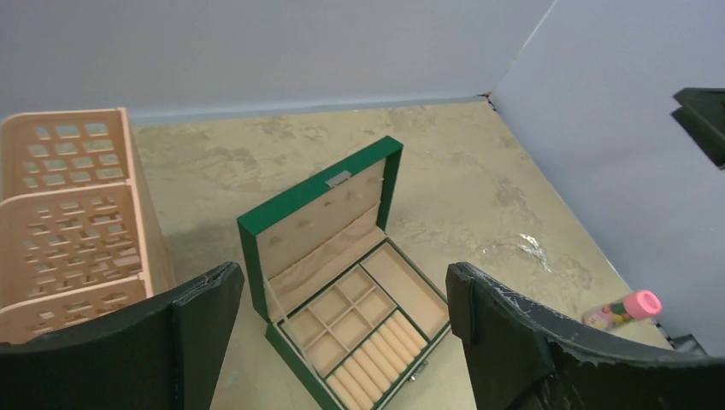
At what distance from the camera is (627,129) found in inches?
30.02

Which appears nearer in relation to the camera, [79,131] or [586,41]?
[79,131]

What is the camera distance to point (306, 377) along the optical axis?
460mm

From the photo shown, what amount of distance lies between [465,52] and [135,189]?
80.9 cm

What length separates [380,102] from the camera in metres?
0.87

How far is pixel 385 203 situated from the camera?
0.55 metres

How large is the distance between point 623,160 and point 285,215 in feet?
2.52

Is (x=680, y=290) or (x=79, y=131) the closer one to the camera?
(x=79, y=131)

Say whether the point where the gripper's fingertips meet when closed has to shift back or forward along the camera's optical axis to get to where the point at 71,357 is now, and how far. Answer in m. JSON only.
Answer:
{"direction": "back", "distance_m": 0.087}

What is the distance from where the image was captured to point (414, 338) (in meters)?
0.51

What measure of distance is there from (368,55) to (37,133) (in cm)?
58.8

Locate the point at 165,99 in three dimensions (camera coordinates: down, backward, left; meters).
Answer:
(-0.194, -0.648, 0.360)

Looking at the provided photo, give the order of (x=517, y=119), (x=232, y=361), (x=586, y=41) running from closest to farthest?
(x=232, y=361), (x=586, y=41), (x=517, y=119)

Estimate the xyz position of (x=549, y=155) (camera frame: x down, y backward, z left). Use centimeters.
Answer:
(-13.5, -93.8, -46.6)

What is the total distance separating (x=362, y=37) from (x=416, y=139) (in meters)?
0.24

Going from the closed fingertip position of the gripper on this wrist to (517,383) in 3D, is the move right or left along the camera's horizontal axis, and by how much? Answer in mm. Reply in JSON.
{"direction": "right", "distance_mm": 44}

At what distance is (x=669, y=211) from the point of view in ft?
2.37

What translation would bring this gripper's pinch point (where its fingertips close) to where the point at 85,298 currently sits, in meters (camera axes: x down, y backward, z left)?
(0.034, -0.091, 0.178)

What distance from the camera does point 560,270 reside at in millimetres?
741

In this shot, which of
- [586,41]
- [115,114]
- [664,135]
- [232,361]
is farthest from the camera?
[586,41]

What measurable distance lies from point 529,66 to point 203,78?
0.78m

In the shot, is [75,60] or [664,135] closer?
[75,60]

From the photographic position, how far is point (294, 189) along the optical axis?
1.275ft

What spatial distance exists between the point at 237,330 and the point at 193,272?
0.348 feet

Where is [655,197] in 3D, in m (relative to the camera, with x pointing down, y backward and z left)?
(-0.022, -0.741, -0.586)

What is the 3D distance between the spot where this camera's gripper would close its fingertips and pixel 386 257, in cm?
44.0

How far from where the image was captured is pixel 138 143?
0.61 m
